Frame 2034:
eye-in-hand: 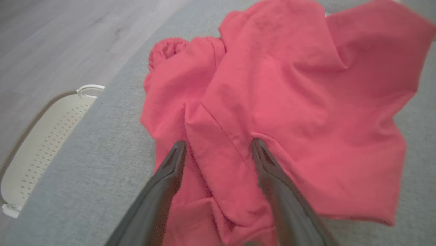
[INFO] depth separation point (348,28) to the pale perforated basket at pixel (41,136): 31 centimetres
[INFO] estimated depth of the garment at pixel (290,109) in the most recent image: 10 centimetres
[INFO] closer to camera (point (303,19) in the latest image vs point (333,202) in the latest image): Point (333,202) in the latest image
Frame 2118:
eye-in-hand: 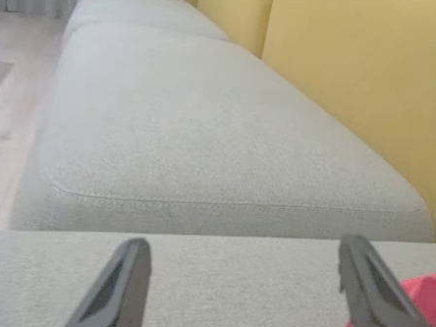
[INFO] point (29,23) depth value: 310 centimetres
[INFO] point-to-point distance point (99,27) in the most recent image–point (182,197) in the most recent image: 97 centimetres
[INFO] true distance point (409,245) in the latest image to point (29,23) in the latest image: 308 centimetres
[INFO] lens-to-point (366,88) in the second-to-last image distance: 11 centimetres
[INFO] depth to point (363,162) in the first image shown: 9 centimetres
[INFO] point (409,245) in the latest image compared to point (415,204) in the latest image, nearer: Point (409,245) in the latest image
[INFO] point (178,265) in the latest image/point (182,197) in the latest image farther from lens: Point (182,197) in the latest image
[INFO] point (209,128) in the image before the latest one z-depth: 10 centimetres
